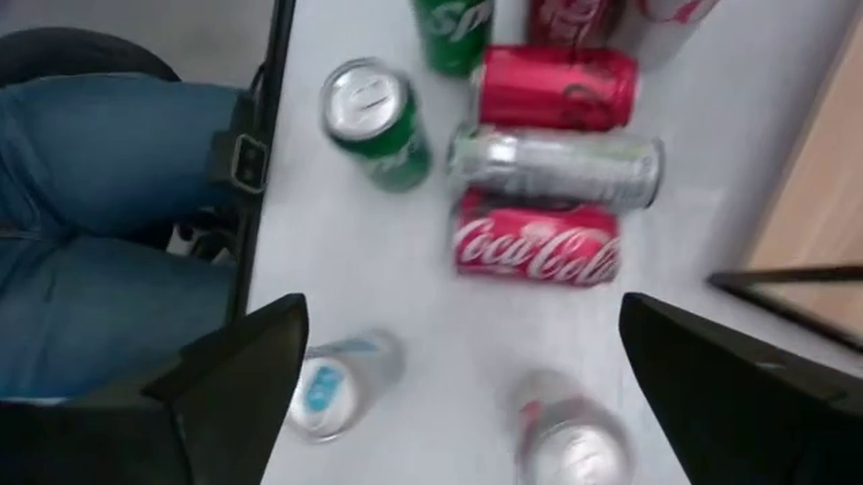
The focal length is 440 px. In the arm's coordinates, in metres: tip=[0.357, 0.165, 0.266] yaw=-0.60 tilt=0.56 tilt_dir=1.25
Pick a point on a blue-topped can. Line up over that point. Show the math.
Blue-topped can: pixel (331, 384)
Going straight down, the gripper lands at: (495, 320)
Error right in the picture ≈ -0.088 m
Error up in the picture ≈ -0.036 m
Picture right, in the arm's axes = (cos(yaw), sin(yaw)) = (cos(-0.60), sin(-0.60)) = (0.825, -0.565)
Picture up, in the arm's axes = (-sin(yaw), cos(yaw)) = (0.565, 0.825)
Move = error right × picture right + error up × picture up = -0.088 × (0.825, -0.565) + (-0.036) × (0.565, 0.825) = (-0.093, 0.020) m
Target = tip + move = (0.357, 0.165) + (-0.093, 0.020) = (0.264, 0.185) m
Length of the move = √((-0.093)² + 0.020²) = 0.095 m
Already lined up (within 0.02 m)? 0.095 ≥ 0.02, so no
